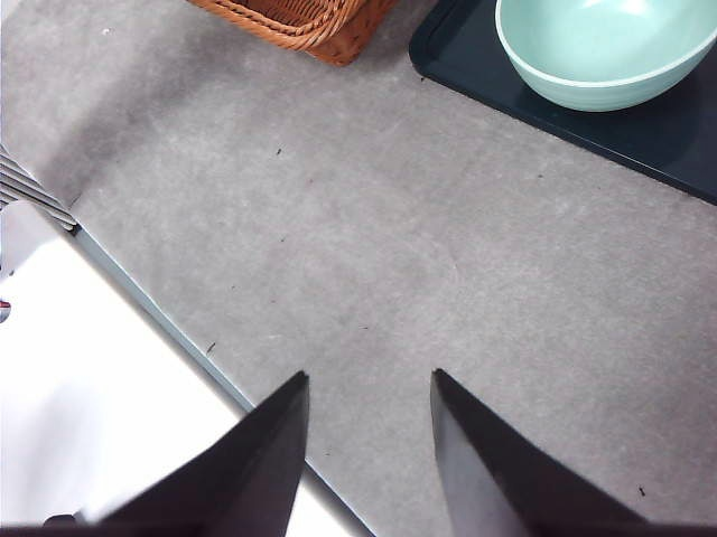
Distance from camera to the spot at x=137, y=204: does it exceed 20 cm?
Yes.

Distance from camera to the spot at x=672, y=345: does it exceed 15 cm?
Yes.

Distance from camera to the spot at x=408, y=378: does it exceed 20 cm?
Yes.

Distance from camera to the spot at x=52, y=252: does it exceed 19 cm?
Yes.

